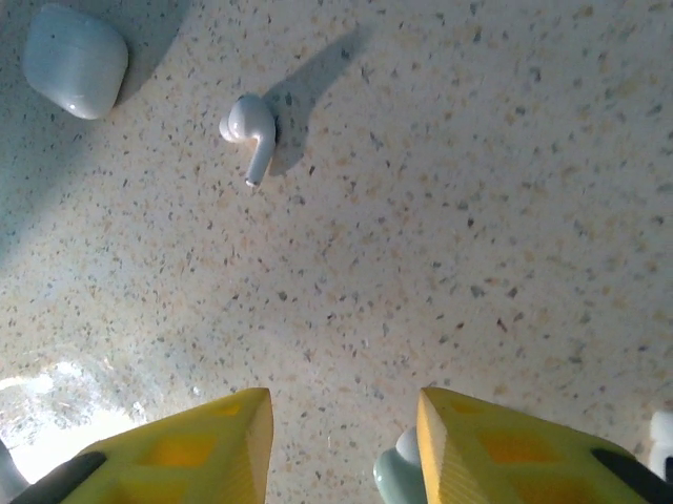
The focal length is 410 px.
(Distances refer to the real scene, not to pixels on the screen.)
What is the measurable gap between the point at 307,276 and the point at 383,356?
40 mm

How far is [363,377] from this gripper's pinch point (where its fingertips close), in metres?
0.05

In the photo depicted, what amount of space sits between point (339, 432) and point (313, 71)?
131 millimetres

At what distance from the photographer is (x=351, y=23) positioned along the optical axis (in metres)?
0.14

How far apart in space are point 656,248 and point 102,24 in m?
0.23

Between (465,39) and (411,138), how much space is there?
3.3 cm

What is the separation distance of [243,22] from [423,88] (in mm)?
84

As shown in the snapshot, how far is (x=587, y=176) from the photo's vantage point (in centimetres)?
11.2

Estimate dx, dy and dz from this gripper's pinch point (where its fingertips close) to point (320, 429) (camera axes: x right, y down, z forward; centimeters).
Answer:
(-0.8, 2.9, 5.7)

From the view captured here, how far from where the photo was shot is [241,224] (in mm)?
166

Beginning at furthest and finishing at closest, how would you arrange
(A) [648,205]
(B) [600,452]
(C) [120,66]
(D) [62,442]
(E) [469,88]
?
(D) [62,442]
(C) [120,66]
(E) [469,88]
(A) [648,205]
(B) [600,452]

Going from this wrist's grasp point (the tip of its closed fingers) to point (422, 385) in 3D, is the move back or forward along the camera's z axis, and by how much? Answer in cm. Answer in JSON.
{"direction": "forward", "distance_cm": 4.0}

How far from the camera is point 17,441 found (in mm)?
243

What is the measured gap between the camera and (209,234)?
17.4cm

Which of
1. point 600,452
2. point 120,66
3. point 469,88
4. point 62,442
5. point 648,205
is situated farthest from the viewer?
point 62,442

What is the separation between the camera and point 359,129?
0.14 metres

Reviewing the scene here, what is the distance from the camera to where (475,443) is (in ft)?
0.21

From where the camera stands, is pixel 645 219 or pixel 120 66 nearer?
pixel 645 219

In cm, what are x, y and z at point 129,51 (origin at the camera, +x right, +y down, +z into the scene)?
(-10.0, -9.8, 19.6)

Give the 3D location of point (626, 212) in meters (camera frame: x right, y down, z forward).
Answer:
(0.076, -0.012, 0.108)

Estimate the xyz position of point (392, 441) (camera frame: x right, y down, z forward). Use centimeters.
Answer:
(1.8, 6.2, 13.8)

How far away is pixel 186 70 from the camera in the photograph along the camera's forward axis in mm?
179

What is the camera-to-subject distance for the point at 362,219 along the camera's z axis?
142mm

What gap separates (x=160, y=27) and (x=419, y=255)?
0.16 m

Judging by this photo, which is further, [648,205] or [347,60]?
[347,60]

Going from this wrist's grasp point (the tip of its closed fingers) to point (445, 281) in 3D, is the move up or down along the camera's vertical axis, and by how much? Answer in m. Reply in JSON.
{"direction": "up", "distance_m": 0.027}
